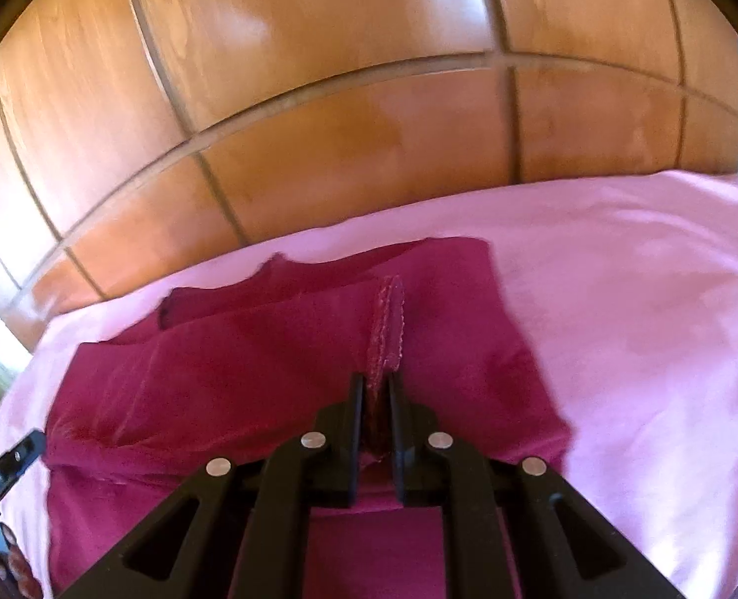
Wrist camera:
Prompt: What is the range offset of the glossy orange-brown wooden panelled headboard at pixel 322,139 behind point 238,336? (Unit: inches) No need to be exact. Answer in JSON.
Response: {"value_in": 6}

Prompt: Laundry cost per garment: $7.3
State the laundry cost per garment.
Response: $7.3

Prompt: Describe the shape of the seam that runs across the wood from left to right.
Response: It is a curved arc that rises from the lower left and dips again at the far right.

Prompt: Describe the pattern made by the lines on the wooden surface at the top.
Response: A grid of panels

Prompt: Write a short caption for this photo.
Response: A black gripper reaches over a folded dark magenta garment on a pink sheet.

